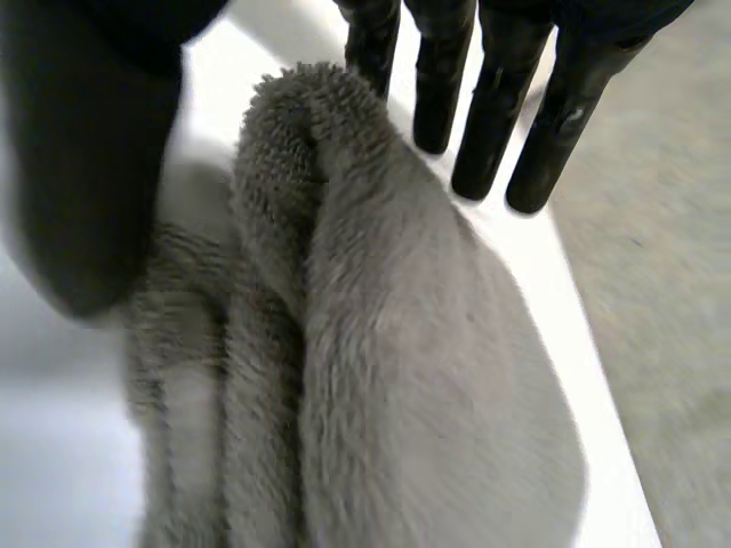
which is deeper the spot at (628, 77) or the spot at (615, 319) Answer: spot at (628, 77)
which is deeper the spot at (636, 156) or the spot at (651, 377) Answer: spot at (636, 156)
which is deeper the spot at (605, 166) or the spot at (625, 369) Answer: spot at (605, 166)
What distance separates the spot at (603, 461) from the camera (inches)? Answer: 18.6
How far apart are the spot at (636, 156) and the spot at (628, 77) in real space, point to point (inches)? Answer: 6.2
